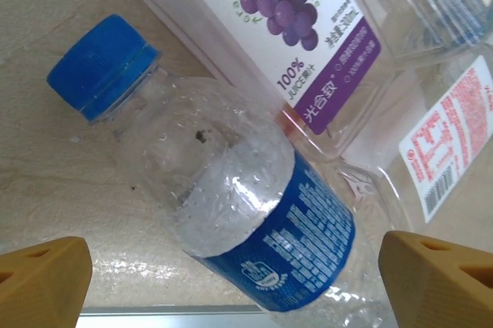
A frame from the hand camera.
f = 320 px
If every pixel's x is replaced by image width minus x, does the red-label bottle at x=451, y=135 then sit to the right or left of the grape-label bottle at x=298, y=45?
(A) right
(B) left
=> B
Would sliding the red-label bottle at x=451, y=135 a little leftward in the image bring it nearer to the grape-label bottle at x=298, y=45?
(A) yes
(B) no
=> A
